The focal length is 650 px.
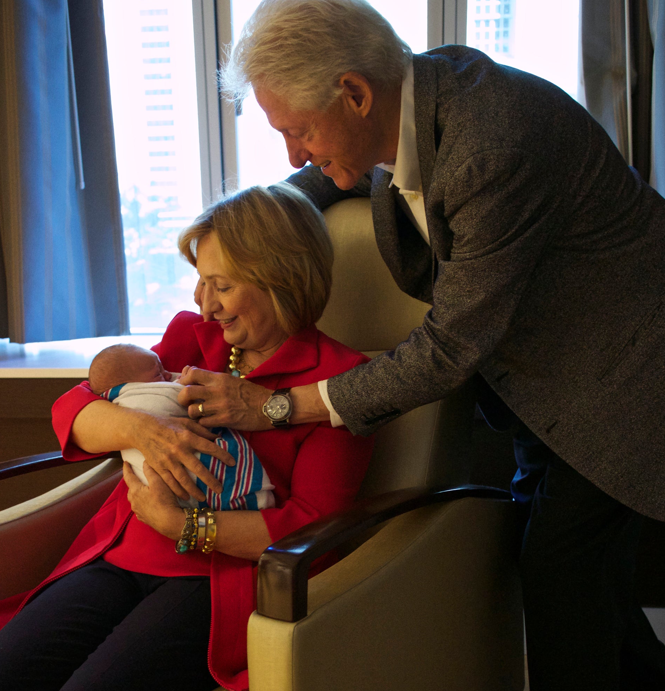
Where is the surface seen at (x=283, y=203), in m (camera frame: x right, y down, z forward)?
(-0.10, -0.29, 1.33)

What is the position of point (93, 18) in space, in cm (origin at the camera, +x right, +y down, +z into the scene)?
(-85, -116, 230)

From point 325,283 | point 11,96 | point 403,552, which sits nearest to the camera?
point 403,552

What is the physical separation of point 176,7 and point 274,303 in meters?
1.74

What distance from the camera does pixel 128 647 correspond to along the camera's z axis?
1046 millimetres

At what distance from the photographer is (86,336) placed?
2387 millimetres

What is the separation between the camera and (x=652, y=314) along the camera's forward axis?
3.77 ft

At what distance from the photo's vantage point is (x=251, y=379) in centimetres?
133

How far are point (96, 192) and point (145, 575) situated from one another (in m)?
1.63

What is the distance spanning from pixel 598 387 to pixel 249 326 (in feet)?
2.20

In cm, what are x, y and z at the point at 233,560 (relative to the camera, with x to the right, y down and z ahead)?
(-18, 38, 117)

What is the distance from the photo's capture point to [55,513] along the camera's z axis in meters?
1.43

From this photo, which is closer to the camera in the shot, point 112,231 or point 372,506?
point 372,506

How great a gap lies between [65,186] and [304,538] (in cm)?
183

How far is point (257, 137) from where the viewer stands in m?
2.53

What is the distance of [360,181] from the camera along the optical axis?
62.6 inches

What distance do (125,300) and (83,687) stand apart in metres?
1.62

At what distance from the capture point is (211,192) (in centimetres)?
255

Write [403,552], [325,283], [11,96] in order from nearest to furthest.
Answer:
1. [403,552]
2. [325,283]
3. [11,96]

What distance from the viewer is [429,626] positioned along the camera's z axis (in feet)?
3.89

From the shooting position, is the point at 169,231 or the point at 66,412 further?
the point at 169,231

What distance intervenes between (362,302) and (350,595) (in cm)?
76

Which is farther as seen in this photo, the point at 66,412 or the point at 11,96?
the point at 11,96
